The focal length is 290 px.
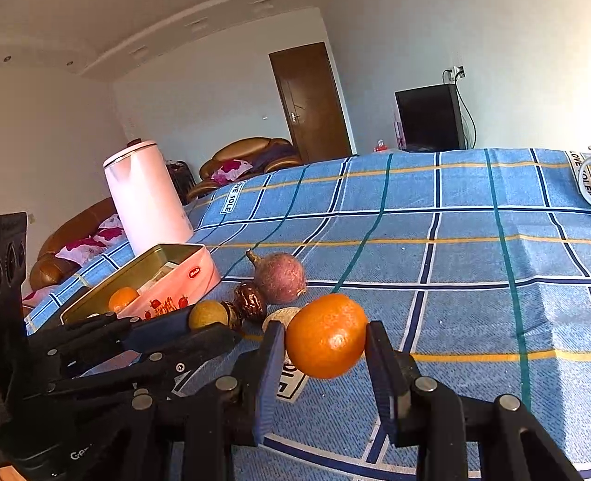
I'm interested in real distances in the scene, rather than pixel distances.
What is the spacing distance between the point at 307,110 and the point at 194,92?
182.1cm

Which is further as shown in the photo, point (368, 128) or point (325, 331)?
point (368, 128)

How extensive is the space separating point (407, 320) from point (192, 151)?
462.3 centimetres

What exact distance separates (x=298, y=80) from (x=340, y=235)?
174.55 inches

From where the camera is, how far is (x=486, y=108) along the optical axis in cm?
120.3

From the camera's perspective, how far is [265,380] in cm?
7.7

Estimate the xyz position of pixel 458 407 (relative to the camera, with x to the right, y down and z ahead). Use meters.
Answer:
(0.041, 0.043, 0.055)

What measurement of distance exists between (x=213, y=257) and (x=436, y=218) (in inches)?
12.45

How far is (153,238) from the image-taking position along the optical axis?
19.72 inches

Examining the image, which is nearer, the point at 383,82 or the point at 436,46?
the point at 436,46

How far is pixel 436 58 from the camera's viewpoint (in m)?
1.467

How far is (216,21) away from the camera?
320.8 cm

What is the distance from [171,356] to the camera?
12.4cm

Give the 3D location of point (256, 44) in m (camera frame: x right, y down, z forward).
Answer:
(-0.679, -3.069, 3.695)

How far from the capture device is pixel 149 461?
0.145ft

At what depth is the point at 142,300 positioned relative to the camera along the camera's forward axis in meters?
0.261

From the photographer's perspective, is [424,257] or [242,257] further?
[242,257]

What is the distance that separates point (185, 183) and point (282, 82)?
2139 mm

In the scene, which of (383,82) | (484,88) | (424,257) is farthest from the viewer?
(383,82)

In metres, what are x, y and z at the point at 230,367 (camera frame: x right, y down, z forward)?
(-0.052, 0.097, 0.203)

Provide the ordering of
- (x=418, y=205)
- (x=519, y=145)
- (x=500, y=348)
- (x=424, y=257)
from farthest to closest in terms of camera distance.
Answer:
(x=519, y=145)
(x=418, y=205)
(x=424, y=257)
(x=500, y=348)

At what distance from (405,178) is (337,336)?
34.7 cm

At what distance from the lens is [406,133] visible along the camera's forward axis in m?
2.006
